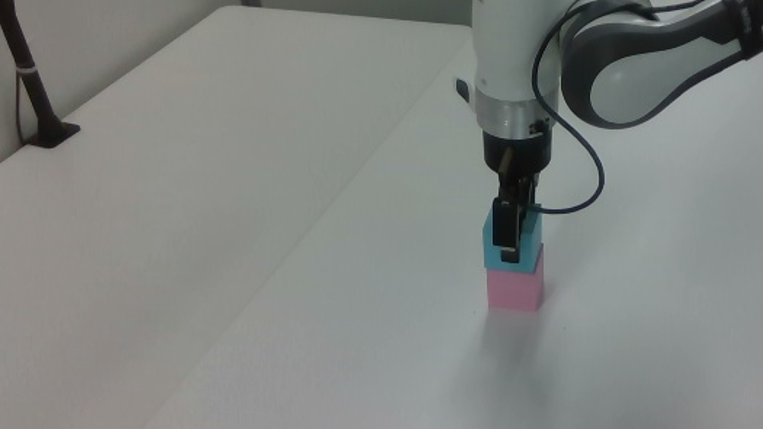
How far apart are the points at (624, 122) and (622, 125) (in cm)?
0.8
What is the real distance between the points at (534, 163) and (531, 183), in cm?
4.1
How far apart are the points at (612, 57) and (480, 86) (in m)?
0.172
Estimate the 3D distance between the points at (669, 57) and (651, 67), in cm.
1.7
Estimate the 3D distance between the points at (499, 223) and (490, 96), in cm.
14.3
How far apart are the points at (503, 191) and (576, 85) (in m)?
0.203
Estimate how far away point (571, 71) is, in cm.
78.6
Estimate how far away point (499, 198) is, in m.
0.986
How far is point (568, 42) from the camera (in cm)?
81.4
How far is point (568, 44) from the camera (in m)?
0.813
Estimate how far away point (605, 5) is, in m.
0.809
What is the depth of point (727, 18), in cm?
75.3
